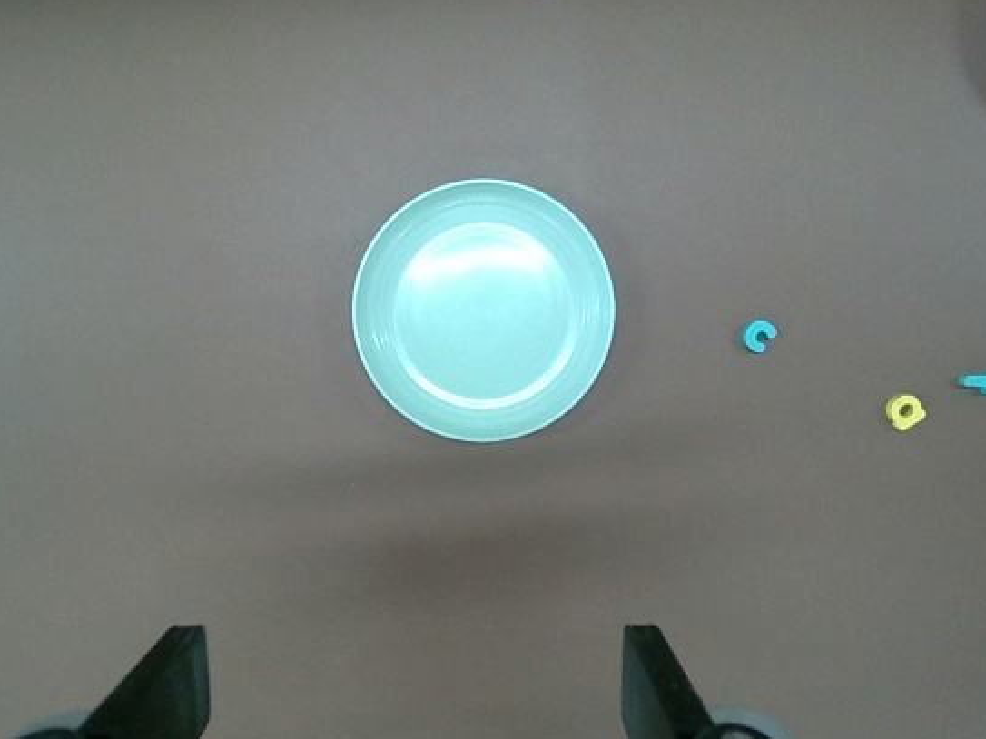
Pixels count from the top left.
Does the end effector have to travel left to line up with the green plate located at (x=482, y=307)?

No

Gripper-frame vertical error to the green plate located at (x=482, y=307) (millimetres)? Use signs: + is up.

80

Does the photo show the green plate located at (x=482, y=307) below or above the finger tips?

Above

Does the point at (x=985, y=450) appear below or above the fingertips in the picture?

Above

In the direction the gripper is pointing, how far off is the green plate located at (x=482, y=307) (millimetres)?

395

